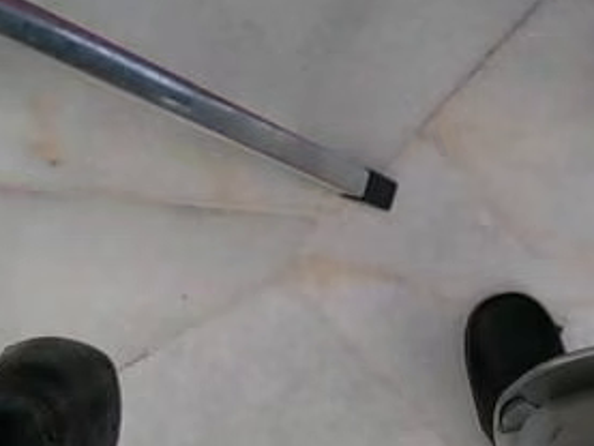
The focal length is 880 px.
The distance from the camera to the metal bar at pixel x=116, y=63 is 45.0cm.
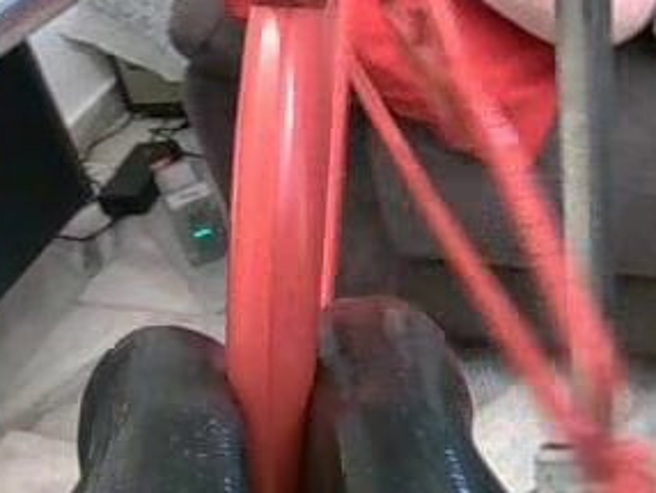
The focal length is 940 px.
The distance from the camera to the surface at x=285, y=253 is 8.5cm.
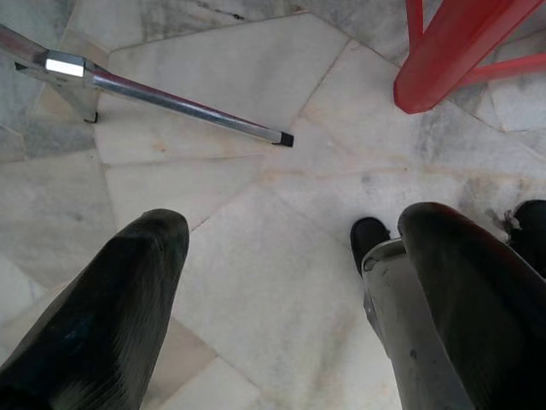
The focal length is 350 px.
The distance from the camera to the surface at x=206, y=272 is 67.1cm.
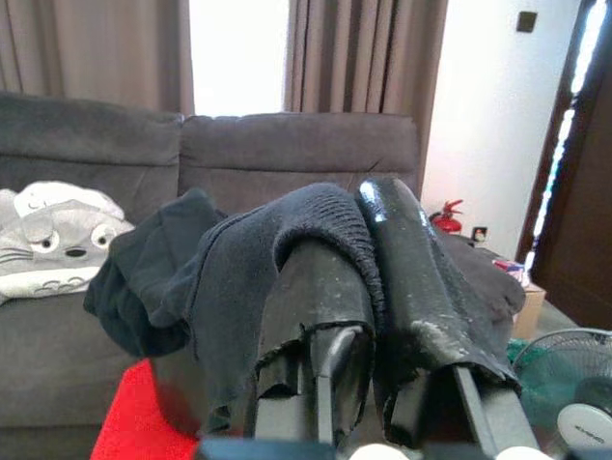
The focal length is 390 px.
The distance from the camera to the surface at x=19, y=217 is 96.5cm.
